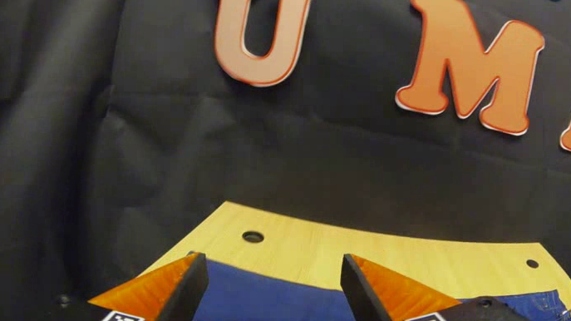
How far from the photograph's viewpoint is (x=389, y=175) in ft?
2.131

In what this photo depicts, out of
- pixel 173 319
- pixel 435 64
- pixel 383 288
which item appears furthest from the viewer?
pixel 435 64

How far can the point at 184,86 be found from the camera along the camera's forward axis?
68.1 cm

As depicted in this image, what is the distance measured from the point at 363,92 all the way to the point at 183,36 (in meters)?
0.514

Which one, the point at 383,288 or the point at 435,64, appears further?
the point at 435,64

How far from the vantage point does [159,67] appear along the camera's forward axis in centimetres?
64.8

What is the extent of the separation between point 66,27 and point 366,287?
0.828 metres

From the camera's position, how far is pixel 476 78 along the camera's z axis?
1.594ft

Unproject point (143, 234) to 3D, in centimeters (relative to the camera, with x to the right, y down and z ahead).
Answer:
(-47.5, 29.5, 77.7)

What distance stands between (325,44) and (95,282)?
113.3 cm

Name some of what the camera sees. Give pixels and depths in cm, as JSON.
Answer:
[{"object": "wooden table", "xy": [410, 259], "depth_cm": 61.4}, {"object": "black cloth wall", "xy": [327, 163], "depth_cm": 67.9}]

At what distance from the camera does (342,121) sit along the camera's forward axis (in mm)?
623

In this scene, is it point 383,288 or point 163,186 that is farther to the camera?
point 163,186

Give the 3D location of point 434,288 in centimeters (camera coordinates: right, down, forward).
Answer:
(35.5, 35.1, 49.4)

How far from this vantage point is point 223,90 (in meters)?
0.670

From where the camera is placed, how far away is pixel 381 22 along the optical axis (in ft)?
1.627

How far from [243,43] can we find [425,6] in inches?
18.26

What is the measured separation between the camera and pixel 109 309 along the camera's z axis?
70 mm
